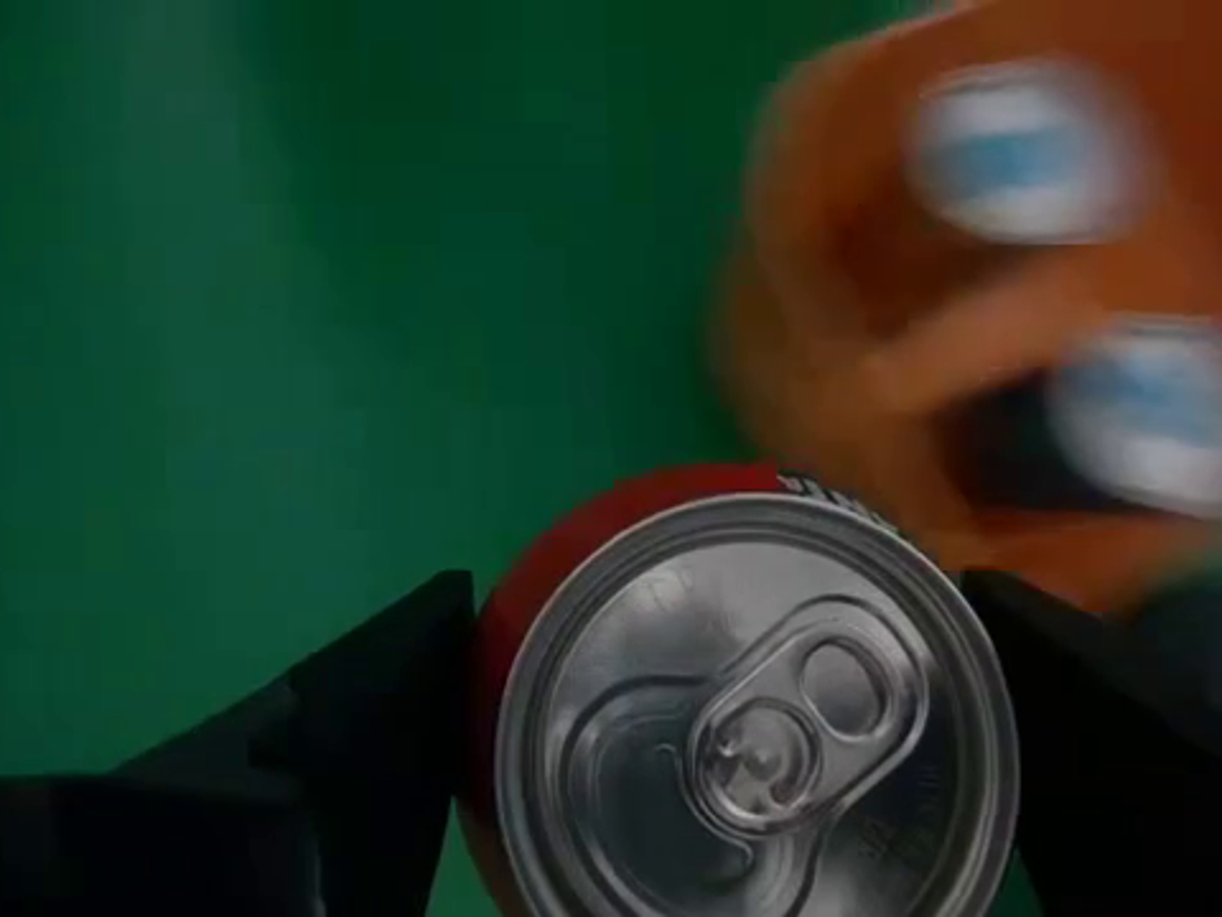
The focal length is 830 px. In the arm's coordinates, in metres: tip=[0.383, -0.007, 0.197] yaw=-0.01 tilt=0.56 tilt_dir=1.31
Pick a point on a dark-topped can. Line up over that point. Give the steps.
Dark-topped can: pixel (747, 724)
Where the gripper would land: (703, 602)
Gap right in the image ≈ -0.001 m
Gap up in the image ≈ -0.013 m
Image right, in the arm's axes = (cos(yaw), sin(yaw)) = (cos(-0.01), sin(-0.01)) = (1.000, -0.010)
Image up, in the arm's axes = (-sin(yaw), cos(yaw)) = (0.010, 1.000)
Move = gap right × image right + gap up × image up = -0.001 × (1.000, -0.010) + (-0.013) × (0.010, 1.000) = (-0.001, -0.013) m
New position = tip + move = (0.383, -0.007) + (-0.001, -0.013) = (0.382, -0.020) m
Distance to move = √((-0.001)² + (-0.013)²) = 0.013 m
Already lined up (within 0.02 m)? 0.013 < 0.02, so yes
